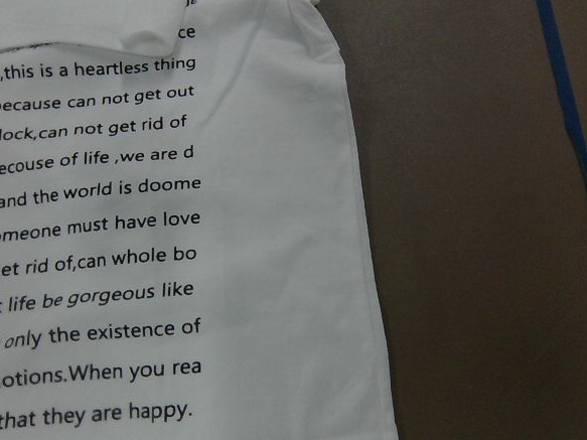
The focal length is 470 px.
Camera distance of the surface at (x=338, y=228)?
28.3 centimetres
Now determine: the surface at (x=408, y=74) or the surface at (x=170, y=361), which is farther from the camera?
the surface at (x=408, y=74)
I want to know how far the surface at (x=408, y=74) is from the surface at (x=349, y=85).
3.9 centimetres
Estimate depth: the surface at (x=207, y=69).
31.5 centimetres
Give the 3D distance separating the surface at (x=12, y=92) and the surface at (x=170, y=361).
21.2 centimetres
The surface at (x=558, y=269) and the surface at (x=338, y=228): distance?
12.9 centimetres
